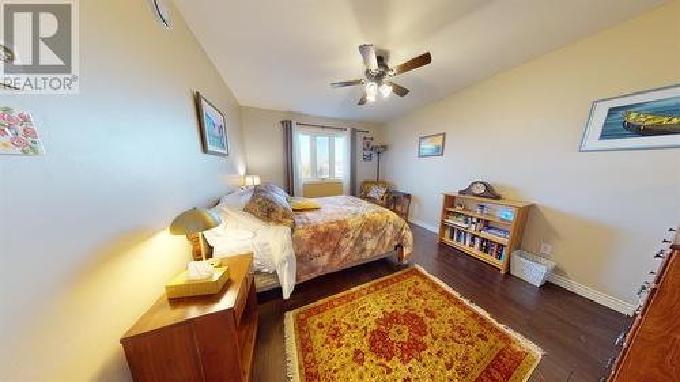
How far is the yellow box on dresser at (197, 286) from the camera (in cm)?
99.2
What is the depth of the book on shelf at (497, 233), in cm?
235.2
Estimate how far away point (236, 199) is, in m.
1.893
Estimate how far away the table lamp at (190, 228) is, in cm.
101.1
